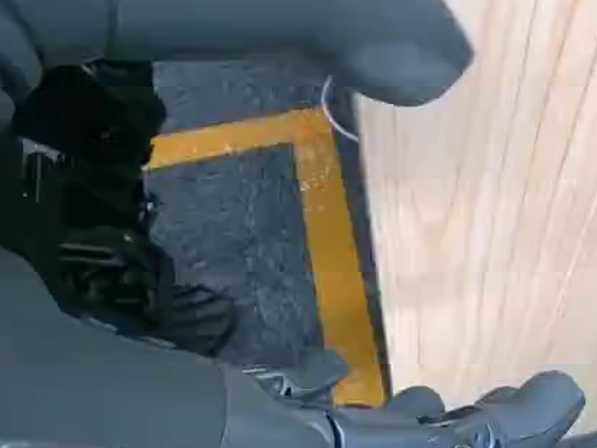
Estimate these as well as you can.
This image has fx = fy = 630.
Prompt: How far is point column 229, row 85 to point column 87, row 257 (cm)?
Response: approx 71.1 cm

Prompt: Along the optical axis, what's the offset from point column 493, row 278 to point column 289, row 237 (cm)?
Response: Close to 55.3 cm.

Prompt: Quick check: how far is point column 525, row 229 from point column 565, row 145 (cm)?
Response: Just about 5.8 cm.

